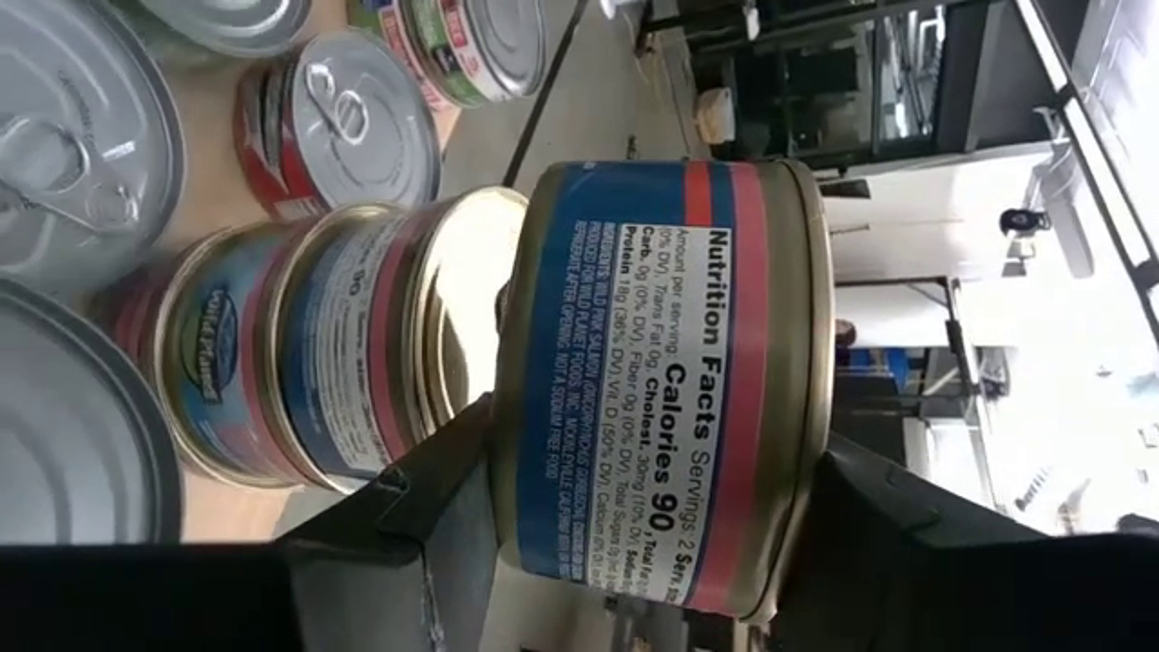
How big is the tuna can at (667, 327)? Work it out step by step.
Actual span ≈ 7.0 cm
Opposite edges: (648, 598), (679, 163)
Span in the image = sqrt((679 - 648)^2 + (598 - 163)^2) = 436 px
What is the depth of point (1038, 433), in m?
4.20
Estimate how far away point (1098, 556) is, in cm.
4.0
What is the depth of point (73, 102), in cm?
14.6
